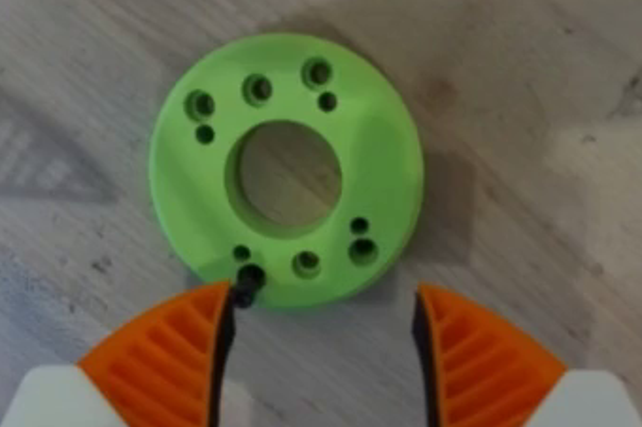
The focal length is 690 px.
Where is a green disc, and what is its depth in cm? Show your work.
Location: (278, 78)
Opposite edges: (286, 34), (286, 307)
Apparent size = 307 - 34 = 273 px
True size: about 8.8 cm
Depth = focal length * true size / apparent size = 690 * 8.8 / 273 = 22.2 cm
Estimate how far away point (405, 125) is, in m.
0.21
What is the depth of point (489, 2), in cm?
22.0
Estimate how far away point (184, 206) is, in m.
0.23
